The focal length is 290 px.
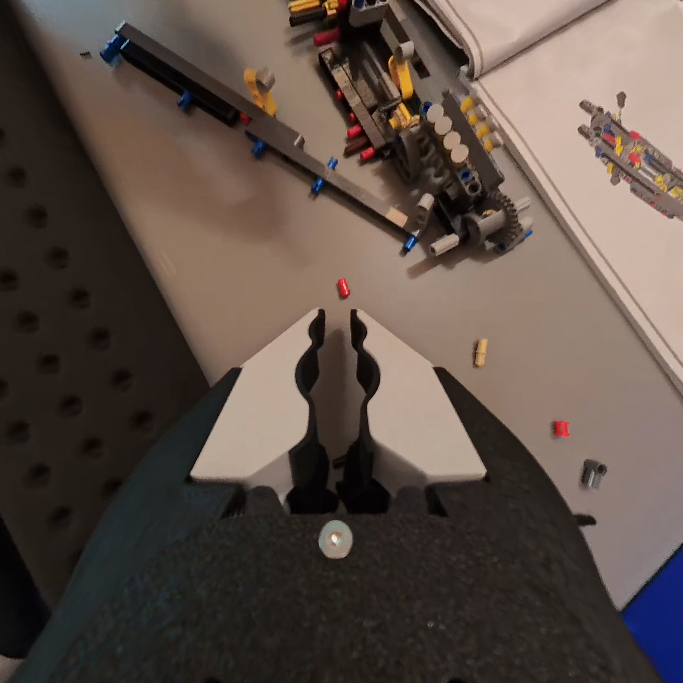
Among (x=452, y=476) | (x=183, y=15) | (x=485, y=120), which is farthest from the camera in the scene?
(x=183, y=15)

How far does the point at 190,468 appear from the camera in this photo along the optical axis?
6.5 centimetres

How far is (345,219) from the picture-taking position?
6.82 inches

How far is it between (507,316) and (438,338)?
4.7 cm

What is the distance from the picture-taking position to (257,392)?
0.086 meters

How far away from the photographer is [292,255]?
0.551 feet

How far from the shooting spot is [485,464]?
0.215ft

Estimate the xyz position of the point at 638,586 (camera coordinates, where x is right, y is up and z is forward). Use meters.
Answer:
(0.179, -0.148, 0.173)

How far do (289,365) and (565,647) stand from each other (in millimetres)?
82

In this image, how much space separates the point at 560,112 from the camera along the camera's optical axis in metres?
0.190

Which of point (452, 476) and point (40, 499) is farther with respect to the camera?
point (40, 499)

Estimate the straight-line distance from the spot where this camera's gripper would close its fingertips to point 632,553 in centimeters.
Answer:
23.0

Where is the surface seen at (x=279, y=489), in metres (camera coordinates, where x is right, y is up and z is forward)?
(-0.015, -0.036, 0.070)

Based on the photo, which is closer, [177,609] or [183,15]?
[177,609]

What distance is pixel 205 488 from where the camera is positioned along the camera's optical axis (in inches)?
2.42

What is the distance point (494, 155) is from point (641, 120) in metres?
0.110

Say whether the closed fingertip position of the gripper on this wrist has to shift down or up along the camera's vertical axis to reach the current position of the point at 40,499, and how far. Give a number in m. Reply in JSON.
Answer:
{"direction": "down", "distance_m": 0.085}

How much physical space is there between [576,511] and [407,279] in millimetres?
173

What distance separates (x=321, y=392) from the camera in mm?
163

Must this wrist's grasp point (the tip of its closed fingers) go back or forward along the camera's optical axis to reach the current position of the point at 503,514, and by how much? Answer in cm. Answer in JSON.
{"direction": "back", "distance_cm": 9.6}

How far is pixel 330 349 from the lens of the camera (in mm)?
166

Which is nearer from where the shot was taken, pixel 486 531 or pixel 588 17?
pixel 486 531

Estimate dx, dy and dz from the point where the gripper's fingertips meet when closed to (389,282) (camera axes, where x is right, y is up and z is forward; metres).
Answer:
(0.030, 0.021, 0.021)

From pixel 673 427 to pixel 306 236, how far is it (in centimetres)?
26.2

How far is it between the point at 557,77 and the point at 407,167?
0.133 m

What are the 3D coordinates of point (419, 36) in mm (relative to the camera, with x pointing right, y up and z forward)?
(51, 200, 188)

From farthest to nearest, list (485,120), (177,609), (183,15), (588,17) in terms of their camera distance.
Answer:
1. (588,17)
2. (183,15)
3. (485,120)
4. (177,609)
